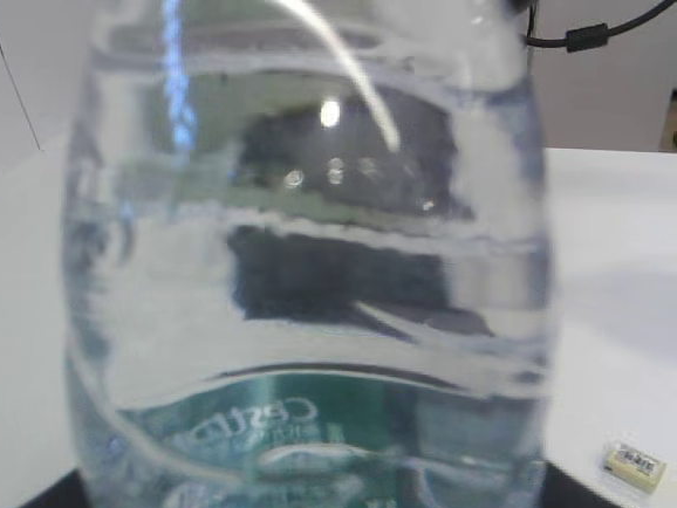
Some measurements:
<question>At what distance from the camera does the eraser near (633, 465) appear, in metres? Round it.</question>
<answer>0.39 m, roughly.</answer>
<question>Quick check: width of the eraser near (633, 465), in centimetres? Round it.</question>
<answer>I'd put it at 2 cm.</answer>
